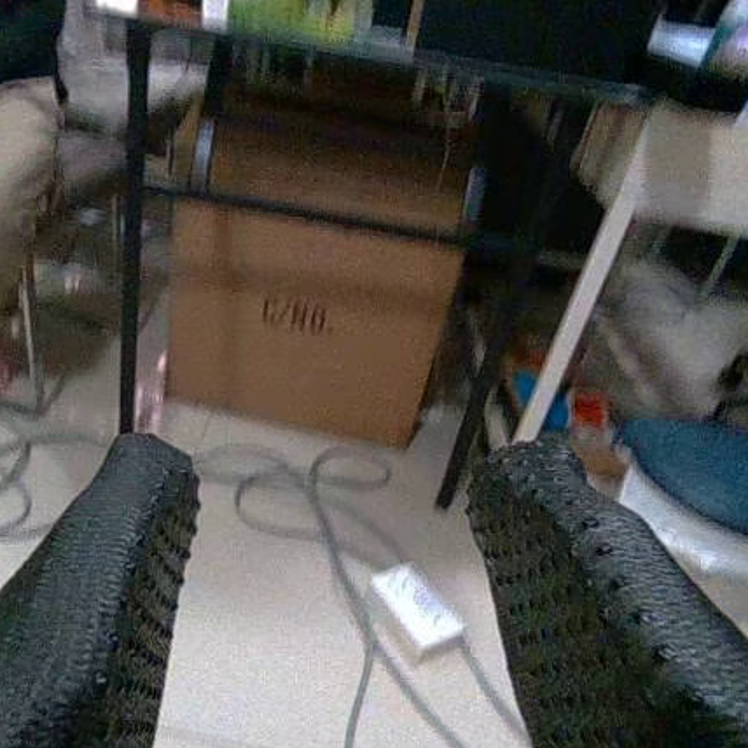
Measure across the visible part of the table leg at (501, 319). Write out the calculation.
True size ≈ 65.8 cm
Opposite edges: (437, 506), (576, 105)
Size in the image = √((576 − 437)² + (506 − 105)²) = 424 px
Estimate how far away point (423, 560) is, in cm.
113.3
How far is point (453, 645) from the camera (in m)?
1.005
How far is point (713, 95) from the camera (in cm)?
79.6
